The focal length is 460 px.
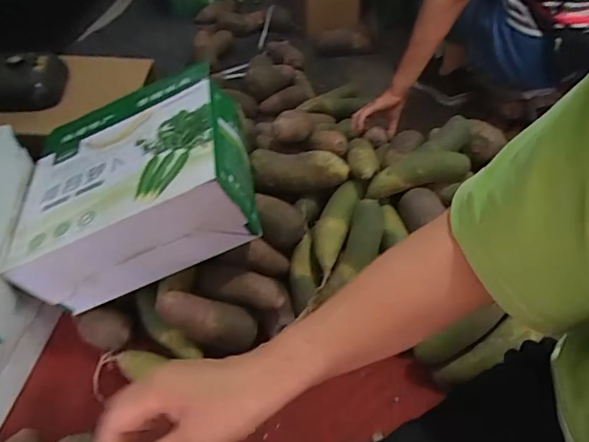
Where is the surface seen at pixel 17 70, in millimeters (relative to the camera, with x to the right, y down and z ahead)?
(-624, -340, 1063)

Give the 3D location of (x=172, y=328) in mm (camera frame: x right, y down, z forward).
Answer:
(-196, 173, 751)

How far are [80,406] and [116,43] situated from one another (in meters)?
1.42

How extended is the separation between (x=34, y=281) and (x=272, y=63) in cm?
97.8

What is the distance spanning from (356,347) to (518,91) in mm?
915

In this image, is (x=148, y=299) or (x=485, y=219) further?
(x=148, y=299)

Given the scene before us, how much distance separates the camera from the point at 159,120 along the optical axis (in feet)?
2.54

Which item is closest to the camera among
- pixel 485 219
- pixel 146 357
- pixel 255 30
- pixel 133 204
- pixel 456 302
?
pixel 485 219

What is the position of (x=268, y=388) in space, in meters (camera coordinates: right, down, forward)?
(-0.017, 0.113, 0.311)

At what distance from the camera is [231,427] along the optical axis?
0.981ft

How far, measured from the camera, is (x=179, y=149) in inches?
27.40

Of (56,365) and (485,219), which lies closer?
(485,219)

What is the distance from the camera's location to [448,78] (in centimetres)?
130.3

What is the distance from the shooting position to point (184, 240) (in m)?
0.70

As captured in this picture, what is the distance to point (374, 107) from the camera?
100.9 cm

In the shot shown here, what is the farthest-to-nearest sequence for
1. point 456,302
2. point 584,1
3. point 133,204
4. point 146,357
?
point 584,1 → point 146,357 → point 133,204 → point 456,302

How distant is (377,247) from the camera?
77.8 centimetres

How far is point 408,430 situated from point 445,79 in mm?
1167

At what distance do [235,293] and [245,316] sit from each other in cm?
4.2

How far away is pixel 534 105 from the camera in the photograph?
1011 mm

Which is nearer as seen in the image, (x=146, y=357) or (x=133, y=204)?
(x=133, y=204)

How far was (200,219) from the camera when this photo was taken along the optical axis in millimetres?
670

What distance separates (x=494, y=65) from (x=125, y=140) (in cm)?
87.5
